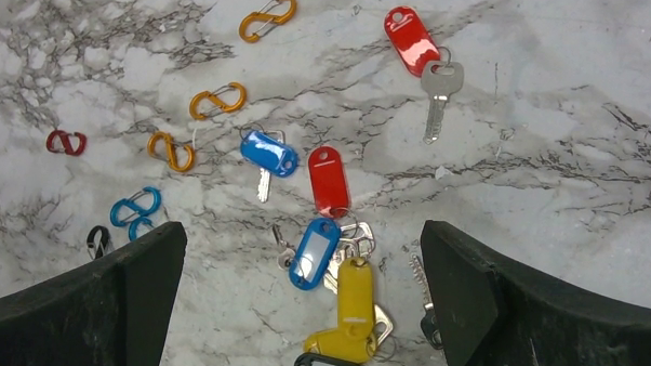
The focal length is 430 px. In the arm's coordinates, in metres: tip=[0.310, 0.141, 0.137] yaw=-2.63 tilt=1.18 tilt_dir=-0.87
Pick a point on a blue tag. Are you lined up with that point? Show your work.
Blue tag: at (321, 238)
Spot straight below the gripper: (392, 253)
Offset right in the image ≈ -0.042 m
Offset up in the image ≈ 0.011 m
Image right, in the arm's axes = (cos(yaw), sin(yaw)) = (cos(-2.63), sin(-2.63)) = (-0.872, -0.490)
Image up, in the arm's axes = (-sin(yaw), cos(yaw)) = (0.490, -0.872)
Move = offset right × image right + offset up × image up = -0.042 × (-0.872, -0.490) + 0.011 × (0.490, -0.872) = (0.042, 0.011) m
New position = tip + move = (0.310, 0.141) + (0.042, 0.011) = (0.352, 0.152) m
Length of the move = √(0.042² + 0.011²) = 0.043 m
Lined up (within 0.02 m)? 0.043 ≥ 0.02, so no
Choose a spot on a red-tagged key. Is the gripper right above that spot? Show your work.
Red-tagged key: at (410, 38)
Spot straight below the gripper: (392, 253)
Offset right in the image ≈ 0.023 m
Offset up in the image ≈ 0.134 m
Image right, in the arm's axes = (cos(yaw), sin(yaw)) = (cos(-2.63), sin(-2.63)) = (-0.872, -0.490)
Image up, in the arm's axes = (-sin(yaw), cos(yaw)) = (0.490, -0.872)
Move = offset right × image right + offset up × image up = 0.023 × (-0.872, -0.490) + 0.134 × (0.490, -0.872) = (0.046, -0.128) m
New position = tip + move = (0.310, 0.141) + (0.046, -0.128) = (0.356, 0.013) m
Length of the move = √(0.046² + (-0.128)²) = 0.136 m
Lined up (within 0.02 m)? 0.136 ≥ 0.02, so no
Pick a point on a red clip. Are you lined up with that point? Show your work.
Red clip: at (56, 133)
Spot straight below the gripper: (392, 253)
Offset right in the image ≈ -0.322 m
Offset up in the image ≈ 0.127 m
Image right, in the arm's axes = (cos(yaw), sin(yaw)) = (cos(-2.63), sin(-2.63)) = (-0.872, -0.490)
Image up, in the arm's axes = (-sin(yaw), cos(yaw)) = (0.490, -0.872)
Move = offset right × image right + offset up × image up = -0.322 × (-0.872, -0.490) + 0.127 × (0.490, -0.872) = (0.343, 0.047) m
New position = tip + move = (0.310, 0.141) + (0.343, 0.047) = (0.653, 0.188) m
Length of the move = √(0.343² + 0.047²) = 0.346 m
Lined up (within 0.02 m)? 0.346 ≥ 0.02, so no
